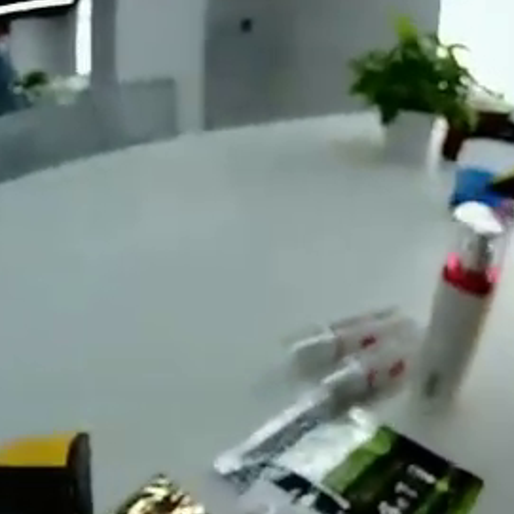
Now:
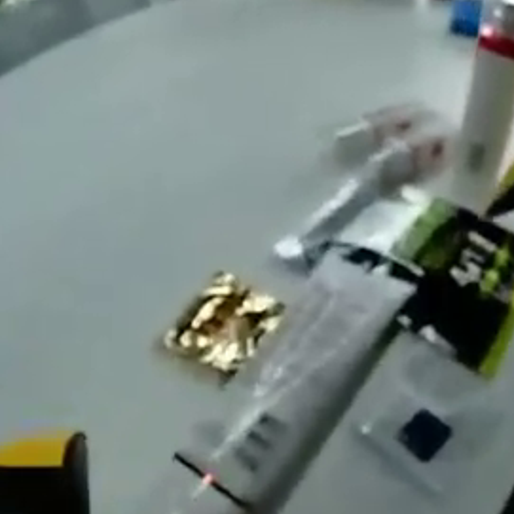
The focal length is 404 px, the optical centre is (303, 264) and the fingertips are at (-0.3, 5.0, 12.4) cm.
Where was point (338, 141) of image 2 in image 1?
[297, 352]
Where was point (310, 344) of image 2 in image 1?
out of view
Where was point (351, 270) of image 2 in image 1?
[279, 497]
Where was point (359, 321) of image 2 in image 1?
out of view
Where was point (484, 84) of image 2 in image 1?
[442, 317]
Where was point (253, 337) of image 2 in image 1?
out of view
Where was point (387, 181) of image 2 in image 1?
[341, 399]
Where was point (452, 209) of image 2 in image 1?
[396, 438]
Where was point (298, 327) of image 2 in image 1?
out of view
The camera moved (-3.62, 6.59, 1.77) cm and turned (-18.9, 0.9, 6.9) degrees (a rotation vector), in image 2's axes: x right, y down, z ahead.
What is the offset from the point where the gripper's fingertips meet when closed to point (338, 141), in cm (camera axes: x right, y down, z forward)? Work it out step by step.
Match in image 1: (297, 352)
Lens distortion: too large to triangulate
Depth ≈ 33.3 cm
Right of the camera ≈ 3.0 cm
Down from the camera ≈ -10.5 cm
From the fingertips = (right, down, depth) − fingertips = (3.0, -10.5, 33.3) − (-0.3, 5.0, 12.4) = (3.3, -15.5, 20.9) cm
Between the fingers? no
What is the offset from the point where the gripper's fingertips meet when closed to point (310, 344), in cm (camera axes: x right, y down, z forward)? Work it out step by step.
Match in image 1: out of view, so can't triangulate
Depth ≈ 20.1 cm
Right of the camera = (x − centre x) × depth ÷ focal length = (310 − 303) × 20.1 ÷ 404 = 0.3 cm
Down from the camera = (y − centre y) × depth ÷ focal length = (344 − 264) × 20.1 ÷ 404 = 4.0 cm
From the fingertips = (right, down, depth) − fingertips = (0.3, 4.0, 20.1) − (-0.3, 5.0, 12.4) = (0.6, -1.0, 7.7) cm
Between the fingers? no
